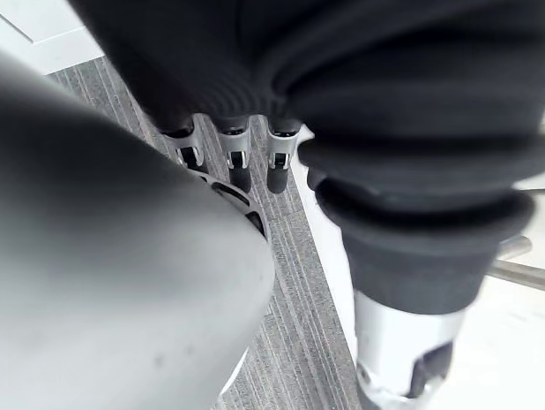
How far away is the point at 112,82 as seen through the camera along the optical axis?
0.52 m

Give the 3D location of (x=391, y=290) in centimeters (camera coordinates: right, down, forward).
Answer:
(2.9, 2.1, 6.3)

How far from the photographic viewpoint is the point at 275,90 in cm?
6.5

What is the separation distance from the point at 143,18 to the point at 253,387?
735 mm

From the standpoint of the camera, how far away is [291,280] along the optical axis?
607mm

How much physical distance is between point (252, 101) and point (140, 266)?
52 millimetres

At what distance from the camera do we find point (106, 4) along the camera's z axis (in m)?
0.06

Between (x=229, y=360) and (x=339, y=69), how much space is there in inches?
2.94

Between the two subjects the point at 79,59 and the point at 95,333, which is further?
the point at 79,59

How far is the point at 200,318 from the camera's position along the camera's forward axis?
0.06m

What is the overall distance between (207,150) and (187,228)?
0.51m

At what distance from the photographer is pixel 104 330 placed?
0.05 metres

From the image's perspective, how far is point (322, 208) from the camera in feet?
0.23

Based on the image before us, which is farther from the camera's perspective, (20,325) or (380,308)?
(380,308)

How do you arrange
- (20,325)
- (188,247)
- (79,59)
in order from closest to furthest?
1. (20,325)
2. (188,247)
3. (79,59)

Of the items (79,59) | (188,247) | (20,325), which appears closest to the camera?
(20,325)

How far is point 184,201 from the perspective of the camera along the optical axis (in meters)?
0.07

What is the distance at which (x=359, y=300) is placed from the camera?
0.07 metres

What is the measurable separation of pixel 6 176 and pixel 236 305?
54mm

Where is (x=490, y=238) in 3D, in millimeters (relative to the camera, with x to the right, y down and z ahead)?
(47, 7, 56)

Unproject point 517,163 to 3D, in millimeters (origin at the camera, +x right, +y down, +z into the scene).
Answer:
(47, -8, 50)

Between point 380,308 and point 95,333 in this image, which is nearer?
point 95,333

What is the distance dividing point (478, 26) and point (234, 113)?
0.219 ft
